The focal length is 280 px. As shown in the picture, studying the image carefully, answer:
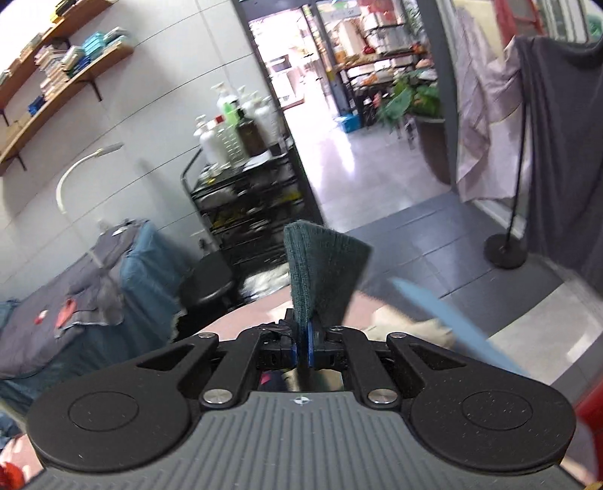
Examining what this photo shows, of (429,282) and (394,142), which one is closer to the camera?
(429,282)

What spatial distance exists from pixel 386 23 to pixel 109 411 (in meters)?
4.500

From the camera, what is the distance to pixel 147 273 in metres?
0.905

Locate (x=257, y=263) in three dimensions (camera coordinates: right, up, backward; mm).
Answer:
(-166, -53, -996)

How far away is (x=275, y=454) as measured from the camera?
0.132ft

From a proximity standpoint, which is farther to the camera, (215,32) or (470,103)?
(470,103)

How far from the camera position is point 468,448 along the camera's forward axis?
3.6 centimetres

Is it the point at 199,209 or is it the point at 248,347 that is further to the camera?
the point at 199,209

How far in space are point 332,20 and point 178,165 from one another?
3440mm

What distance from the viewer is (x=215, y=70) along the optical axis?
927 millimetres

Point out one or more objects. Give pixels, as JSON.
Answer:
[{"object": "teal ribbed cuff", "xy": [320, 271]}]

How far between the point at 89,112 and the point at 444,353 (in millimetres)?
1435

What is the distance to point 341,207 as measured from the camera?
2203 millimetres

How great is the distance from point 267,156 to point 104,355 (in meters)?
0.891

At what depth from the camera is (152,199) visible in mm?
1200

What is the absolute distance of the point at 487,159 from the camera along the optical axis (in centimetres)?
121.4

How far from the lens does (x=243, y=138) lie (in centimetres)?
79.2

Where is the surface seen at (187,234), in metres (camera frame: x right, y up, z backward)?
(-0.595, 0.071, -1.349)
